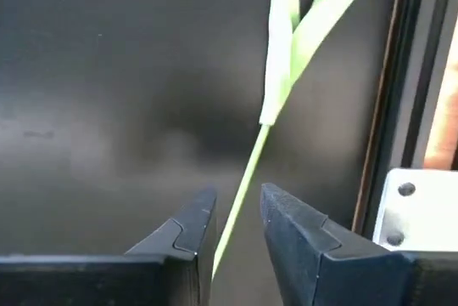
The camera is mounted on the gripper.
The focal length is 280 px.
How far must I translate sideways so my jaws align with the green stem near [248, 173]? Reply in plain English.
Just about 0.3 in to the right.
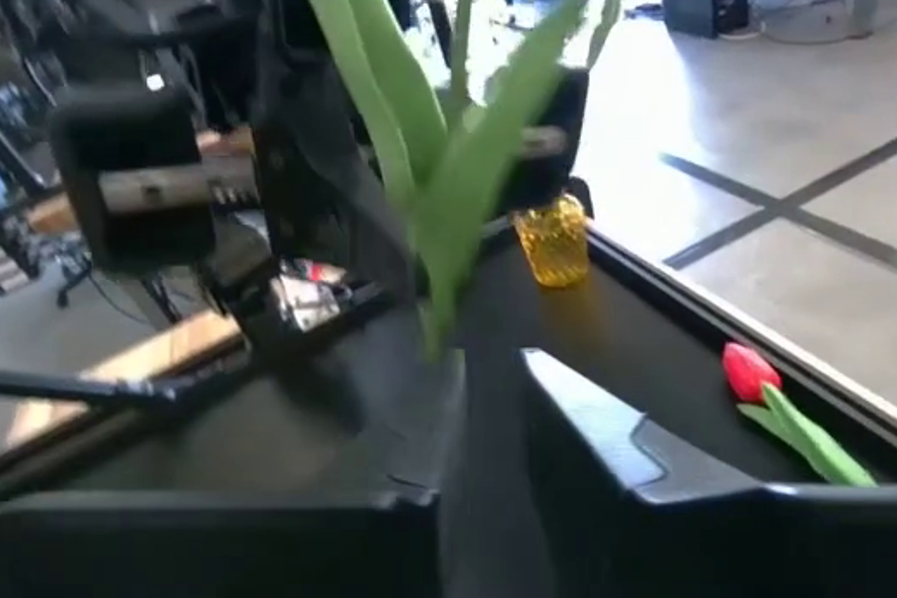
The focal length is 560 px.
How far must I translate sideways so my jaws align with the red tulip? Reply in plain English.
Just about 8.5 in to the right.
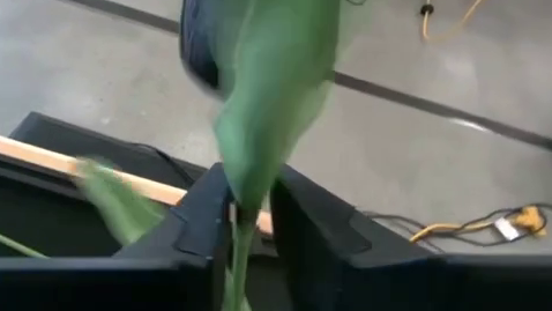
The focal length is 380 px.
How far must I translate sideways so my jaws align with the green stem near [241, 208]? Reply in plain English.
Just about 0.2 in to the left.
